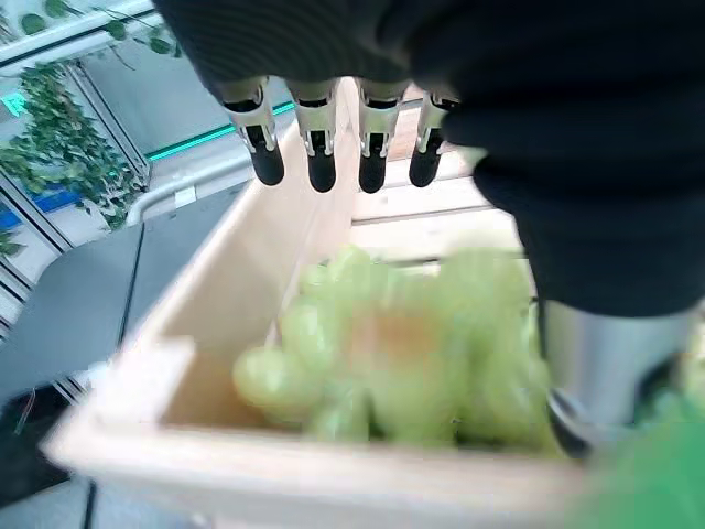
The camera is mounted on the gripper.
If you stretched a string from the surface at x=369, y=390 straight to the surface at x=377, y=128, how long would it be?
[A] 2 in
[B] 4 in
[B] 4 in
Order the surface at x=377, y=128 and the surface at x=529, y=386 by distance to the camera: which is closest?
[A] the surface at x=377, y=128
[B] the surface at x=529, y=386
[B] the surface at x=529, y=386
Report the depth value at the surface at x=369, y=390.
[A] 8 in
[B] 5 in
[B] 5 in
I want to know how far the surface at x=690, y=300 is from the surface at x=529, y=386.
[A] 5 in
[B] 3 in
[B] 3 in
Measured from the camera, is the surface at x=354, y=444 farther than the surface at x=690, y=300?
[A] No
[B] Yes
[B] Yes
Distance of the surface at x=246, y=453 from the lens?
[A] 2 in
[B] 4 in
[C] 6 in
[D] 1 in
[B] 4 in
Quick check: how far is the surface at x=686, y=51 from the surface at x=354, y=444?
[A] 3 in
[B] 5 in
[B] 5 in
